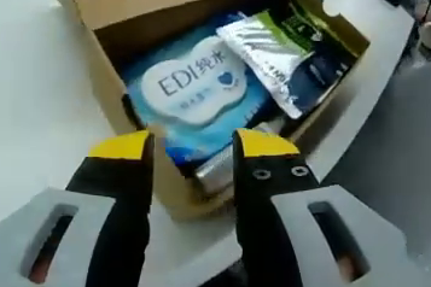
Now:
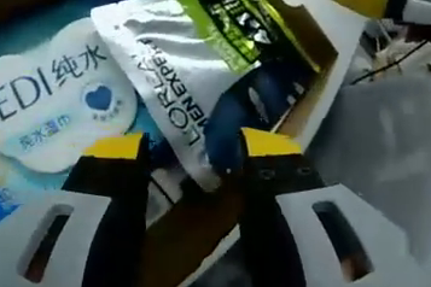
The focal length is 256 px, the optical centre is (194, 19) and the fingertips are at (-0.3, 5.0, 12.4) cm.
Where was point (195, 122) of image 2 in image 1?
[282, 82]
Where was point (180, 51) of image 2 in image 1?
[267, 48]
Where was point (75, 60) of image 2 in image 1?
[209, 59]
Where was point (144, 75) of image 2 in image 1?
[250, 61]
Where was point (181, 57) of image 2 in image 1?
[268, 51]
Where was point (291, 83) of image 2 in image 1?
[338, 63]
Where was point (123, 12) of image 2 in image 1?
[233, 30]
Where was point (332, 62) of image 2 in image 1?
[365, 48]
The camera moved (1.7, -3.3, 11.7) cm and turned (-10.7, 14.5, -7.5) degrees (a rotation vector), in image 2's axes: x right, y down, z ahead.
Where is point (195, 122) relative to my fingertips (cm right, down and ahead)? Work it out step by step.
Same point in image 1: (282, 82)
Lens distortion: small
Corrected for the turn = (282, 82) rotated by (10.7, -14.5, 7.5) degrees = (207, 37)
Parallax in y = 37 − 122 = -85 px
Pixels from centre = 37 − 19 = 18 px
Depth = (focal length × move down − pixels from centre × move ahead) / parallax = (256 × (-3.3) − 18 × 11.7) / (-85) = (-844.8 − 210.6) / (-85) = -1055.4 / (-85) = 12.4 cm
Right of the camera ≈ 0.1 cm
Down from the camera ≈ 5.3 cm
Offset = (right, down, depth) − fingertips = (0.1, 5.3, 12.4) − (-0.3, 5.0, 12.4) = (0.4, 0.3, 0.0) cm
If I closed now, would that point be between the fingertips? yes
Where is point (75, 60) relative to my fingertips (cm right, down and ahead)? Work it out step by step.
Same point in image 1: (209, 59)
Lens distortion: too large to triangulate
Estimated depth ≈ 13.4 cm
Right of the camera ≈ -6.8 cm
Down from the camera ≈ 2.4 cm
Offset = (right, down, depth) − fingertips = (-6.8, 2.4, 13.4) − (-0.3, 5.0, 12.4) = (-6.5, -2.6, 1.0) cm
If I closed now, would that point be between the fingertips? no
